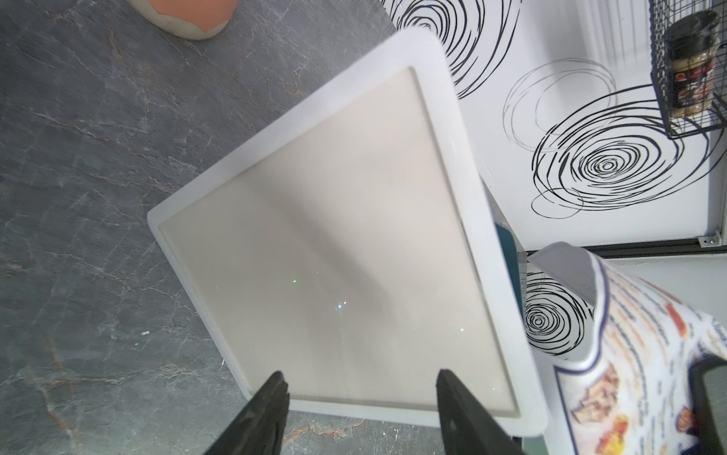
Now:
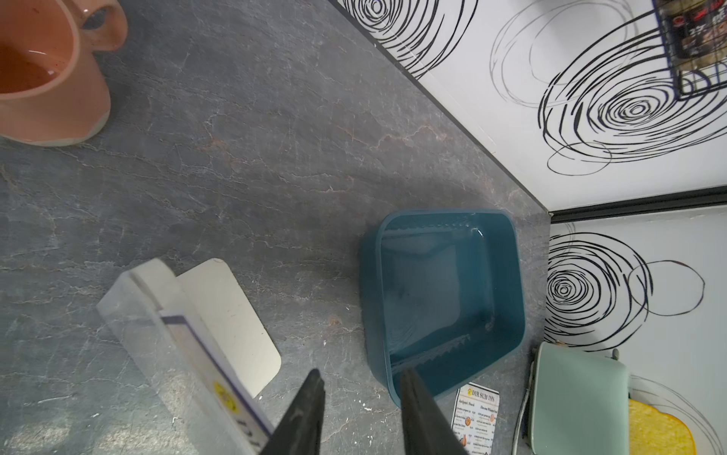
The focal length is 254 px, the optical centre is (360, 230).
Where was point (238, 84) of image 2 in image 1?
[322, 51]
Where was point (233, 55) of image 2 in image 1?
[320, 26]
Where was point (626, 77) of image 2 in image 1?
[604, 137]
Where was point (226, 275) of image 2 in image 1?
hidden
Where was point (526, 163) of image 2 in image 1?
[514, 201]
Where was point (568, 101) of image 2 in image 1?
[558, 150]
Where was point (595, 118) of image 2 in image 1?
[576, 168]
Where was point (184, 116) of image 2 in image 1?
[277, 58]
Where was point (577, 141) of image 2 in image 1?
[559, 186]
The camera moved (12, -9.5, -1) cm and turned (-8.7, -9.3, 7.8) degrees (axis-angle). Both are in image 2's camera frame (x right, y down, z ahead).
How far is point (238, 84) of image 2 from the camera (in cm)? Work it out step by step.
In image 1: (322, 51)
Lens distortion: small, but non-square pixels can throw off triangulation
Depth by eye ≈ 31.6 cm
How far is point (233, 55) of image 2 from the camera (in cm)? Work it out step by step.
In image 1: (320, 26)
Lens distortion: small, but non-square pixels can throw off triangulation
Depth by eye ≈ 31.6 cm
